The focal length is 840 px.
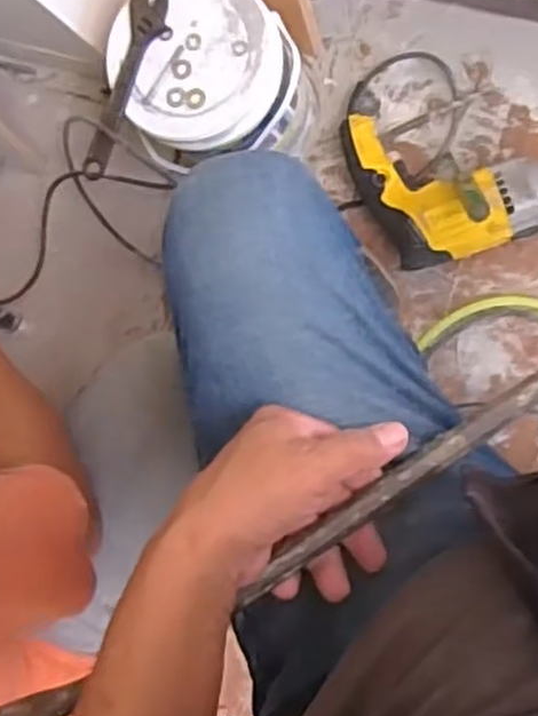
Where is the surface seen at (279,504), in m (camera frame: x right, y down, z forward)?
(0.006, 0.074, 0.426)

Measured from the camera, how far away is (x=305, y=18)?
3.033 ft

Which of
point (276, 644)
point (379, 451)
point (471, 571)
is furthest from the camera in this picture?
point (276, 644)

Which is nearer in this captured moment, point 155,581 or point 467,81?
point 155,581

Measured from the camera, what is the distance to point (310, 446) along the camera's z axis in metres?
0.442

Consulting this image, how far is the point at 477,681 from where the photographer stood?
0.306m

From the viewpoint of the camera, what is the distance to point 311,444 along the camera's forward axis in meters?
0.444

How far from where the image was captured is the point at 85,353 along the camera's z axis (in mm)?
1142

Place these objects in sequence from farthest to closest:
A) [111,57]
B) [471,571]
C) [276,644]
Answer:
[111,57], [276,644], [471,571]

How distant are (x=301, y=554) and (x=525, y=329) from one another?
56.7 cm

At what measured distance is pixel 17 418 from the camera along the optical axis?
652mm

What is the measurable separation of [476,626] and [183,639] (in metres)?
0.152

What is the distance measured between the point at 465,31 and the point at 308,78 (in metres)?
0.188

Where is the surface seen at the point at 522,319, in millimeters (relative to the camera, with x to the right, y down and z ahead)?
(289, -43, 944)

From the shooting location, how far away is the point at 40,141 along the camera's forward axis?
1.113m

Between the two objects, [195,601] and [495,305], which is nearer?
[195,601]

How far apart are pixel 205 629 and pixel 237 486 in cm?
7.3

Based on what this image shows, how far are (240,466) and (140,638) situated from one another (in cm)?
9.7

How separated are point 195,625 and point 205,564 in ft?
0.101

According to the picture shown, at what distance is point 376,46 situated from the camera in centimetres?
99.0

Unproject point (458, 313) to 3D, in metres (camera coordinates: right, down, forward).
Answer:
(0.216, -0.050, 0.949)

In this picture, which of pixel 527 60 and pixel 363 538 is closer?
pixel 363 538

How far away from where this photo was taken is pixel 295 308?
50.8 centimetres
